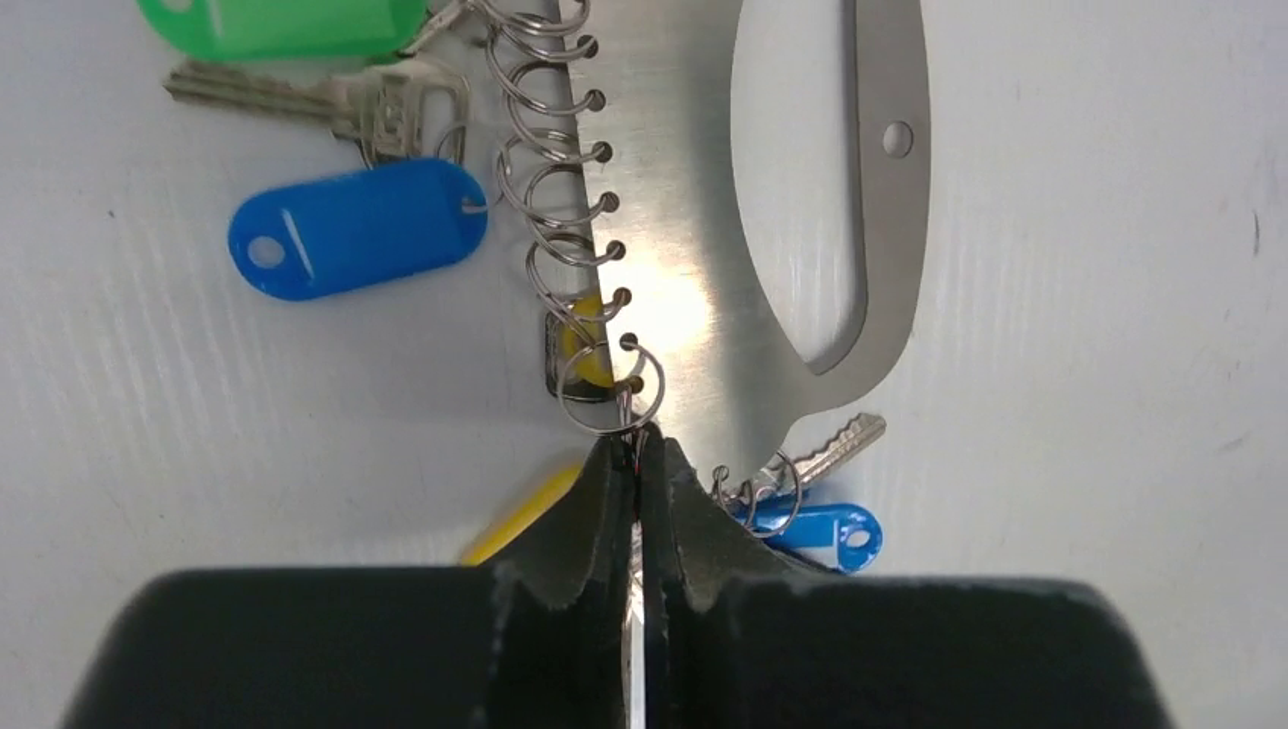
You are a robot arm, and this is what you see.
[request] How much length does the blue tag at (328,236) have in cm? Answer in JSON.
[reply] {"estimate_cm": 4.6}
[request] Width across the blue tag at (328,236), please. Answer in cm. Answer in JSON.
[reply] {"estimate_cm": 2.0}
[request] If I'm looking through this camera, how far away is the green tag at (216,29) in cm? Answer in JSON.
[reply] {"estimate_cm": 10.7}
